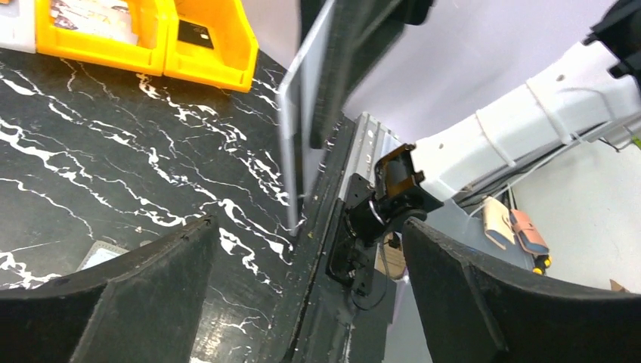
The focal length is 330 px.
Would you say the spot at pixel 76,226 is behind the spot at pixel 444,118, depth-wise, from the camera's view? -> No.
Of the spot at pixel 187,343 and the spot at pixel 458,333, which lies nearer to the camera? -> The spot at pixel 458,333.
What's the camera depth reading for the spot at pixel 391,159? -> 41.5 cm.
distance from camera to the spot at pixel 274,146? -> 49.0 cm.
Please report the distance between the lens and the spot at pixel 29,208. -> 27.7 cm.
